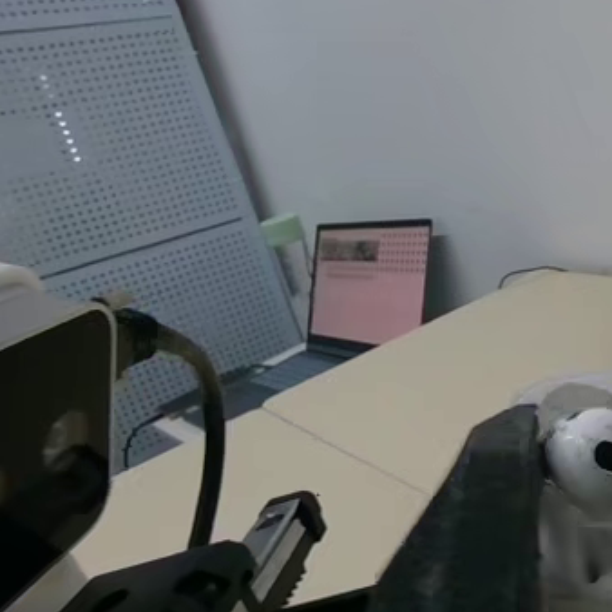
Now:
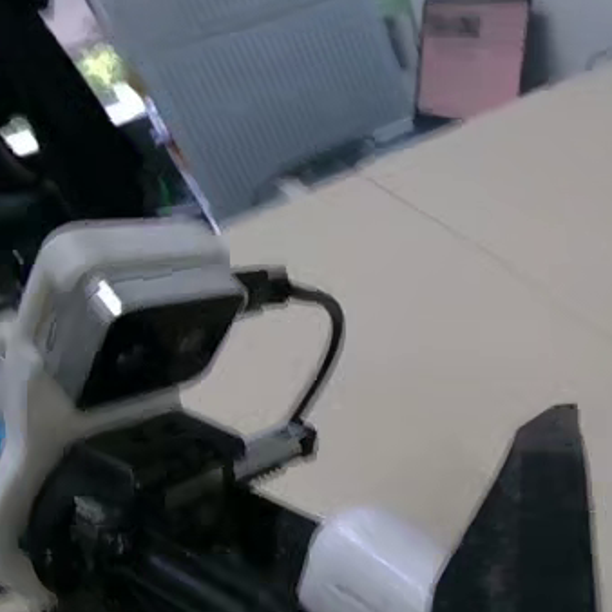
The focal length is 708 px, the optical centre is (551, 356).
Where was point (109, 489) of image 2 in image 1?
moved
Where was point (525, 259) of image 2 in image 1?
hidden
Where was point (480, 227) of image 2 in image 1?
[421, 462]
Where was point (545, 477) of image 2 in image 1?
on the gripper
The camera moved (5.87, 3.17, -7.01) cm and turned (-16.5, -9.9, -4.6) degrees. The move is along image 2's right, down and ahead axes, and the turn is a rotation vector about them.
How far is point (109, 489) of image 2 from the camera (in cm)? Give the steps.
Match in image 1: it moved, so can't triangulate
Depth by eye: about 19.2 cm
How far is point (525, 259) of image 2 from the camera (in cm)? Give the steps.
Match in image 1: hidden, so can't triangulate
Depth by eye: about 56.0 cm
